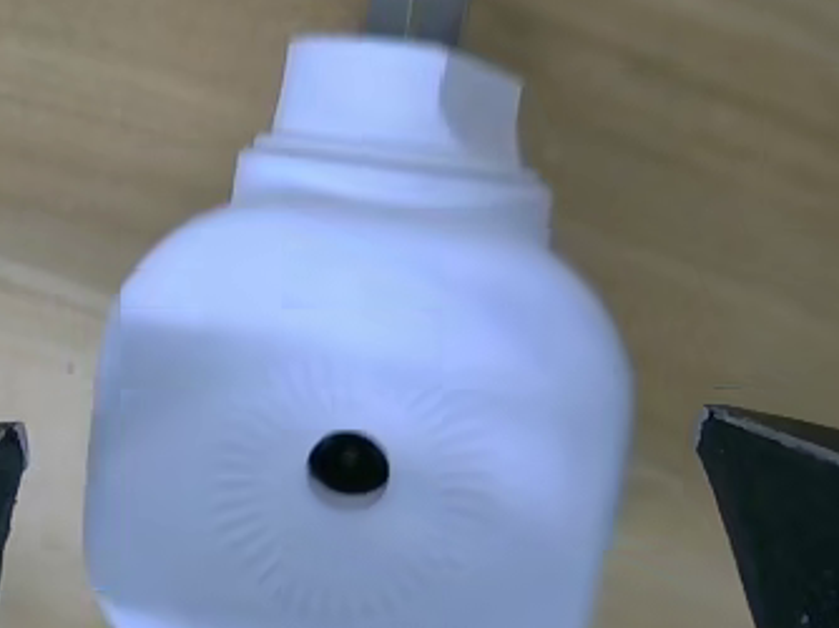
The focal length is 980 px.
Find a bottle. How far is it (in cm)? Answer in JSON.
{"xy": [362, 418], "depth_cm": 9.2}
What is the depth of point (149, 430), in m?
0.096
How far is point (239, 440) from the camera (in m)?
0.094
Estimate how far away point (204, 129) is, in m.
0.137
